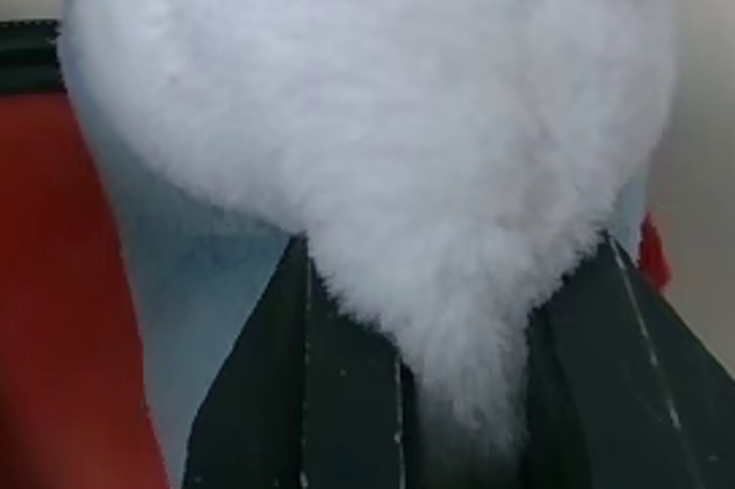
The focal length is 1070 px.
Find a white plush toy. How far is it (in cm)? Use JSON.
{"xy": [366, 9], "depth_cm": 7.7}
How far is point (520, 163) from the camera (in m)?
0.073
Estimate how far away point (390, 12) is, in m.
0.076
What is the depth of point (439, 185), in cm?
7.1
